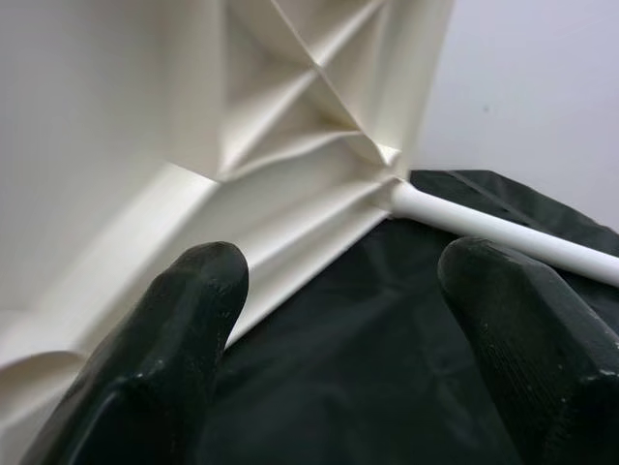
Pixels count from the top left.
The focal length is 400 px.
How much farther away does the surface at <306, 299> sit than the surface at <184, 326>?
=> Roughly 23.8 cm.
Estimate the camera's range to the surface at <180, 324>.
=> About 6.4 cm.
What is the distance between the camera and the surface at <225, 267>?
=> I'd estimate 8.5 cm.
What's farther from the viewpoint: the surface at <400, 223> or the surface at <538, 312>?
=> The surface at <400, 223> is deeper.
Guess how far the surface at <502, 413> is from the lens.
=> Looks like 7.1 cm.
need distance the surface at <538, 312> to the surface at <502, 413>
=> Looks like 2.1 cm.
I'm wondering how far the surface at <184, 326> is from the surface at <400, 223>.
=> ~40.7 cm
